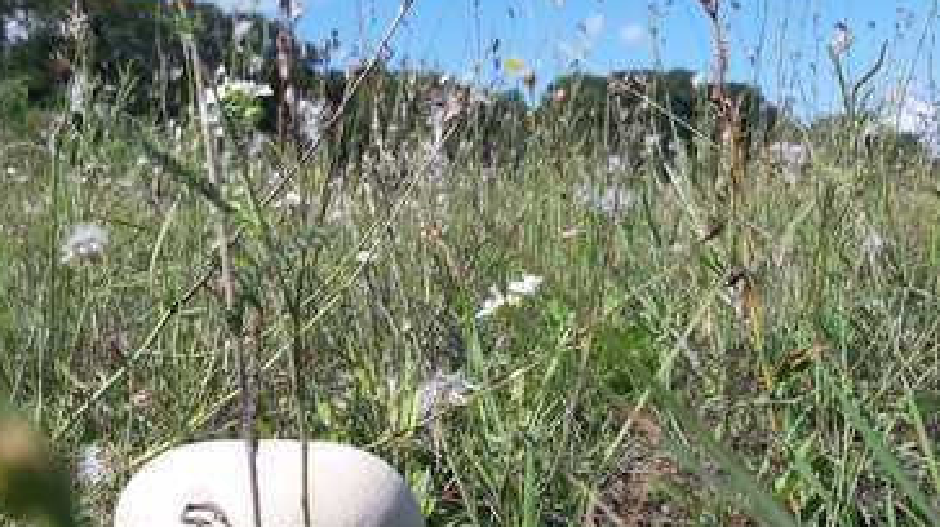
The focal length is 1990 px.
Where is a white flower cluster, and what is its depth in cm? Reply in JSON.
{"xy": [510, 295], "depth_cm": 111.1}
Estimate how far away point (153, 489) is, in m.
0.918
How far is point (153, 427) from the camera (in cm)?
114.0
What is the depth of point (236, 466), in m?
0.903
